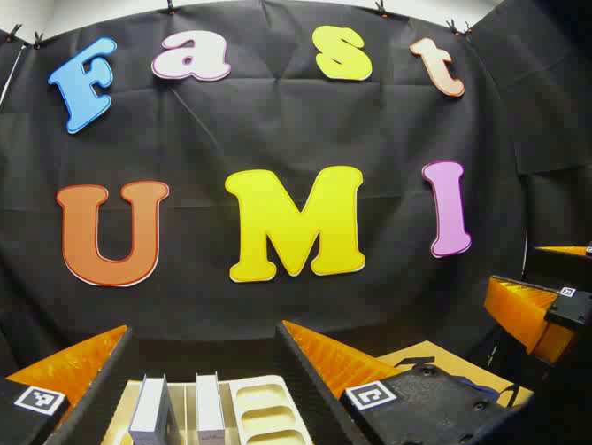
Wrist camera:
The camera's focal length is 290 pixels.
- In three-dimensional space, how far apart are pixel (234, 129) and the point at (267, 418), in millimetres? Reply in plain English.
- ~688 millimeters
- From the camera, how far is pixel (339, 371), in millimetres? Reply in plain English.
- It's about 102 millimeters away.
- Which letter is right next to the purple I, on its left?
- The yellow M
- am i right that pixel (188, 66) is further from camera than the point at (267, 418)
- yes
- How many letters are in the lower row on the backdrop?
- There are three letters in the lower row.
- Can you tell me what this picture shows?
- A wide-angle view past a robot gripper's orange fingers shows colourful cut-out letters on a black cloth backdrop, with a pale holder and two upright white items below.
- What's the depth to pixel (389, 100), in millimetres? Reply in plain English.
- About 753 millimeters from the camera.
